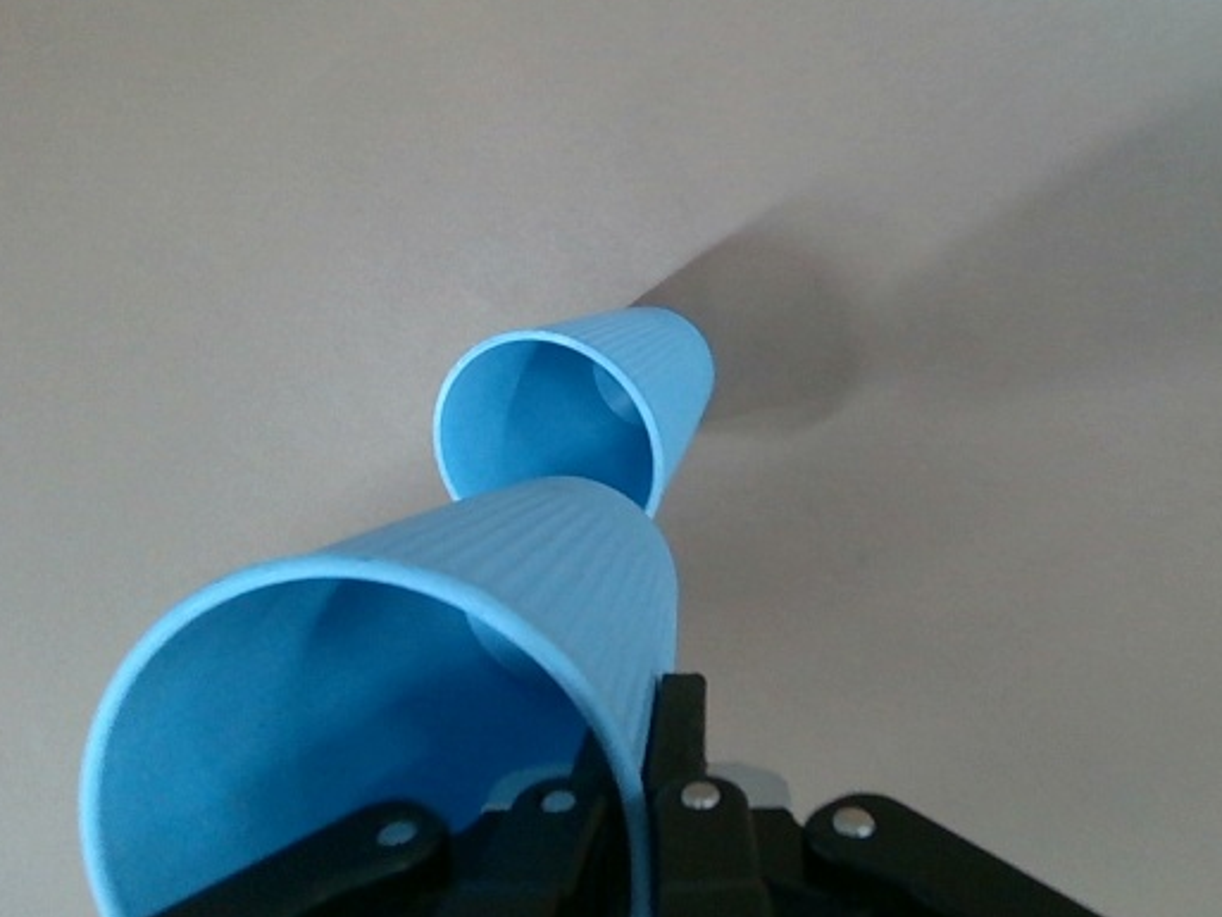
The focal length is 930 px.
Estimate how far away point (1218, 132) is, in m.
0.319
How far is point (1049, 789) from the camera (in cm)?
41.0
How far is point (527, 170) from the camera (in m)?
0.395
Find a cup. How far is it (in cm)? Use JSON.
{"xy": [439, 656], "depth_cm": 20.1}
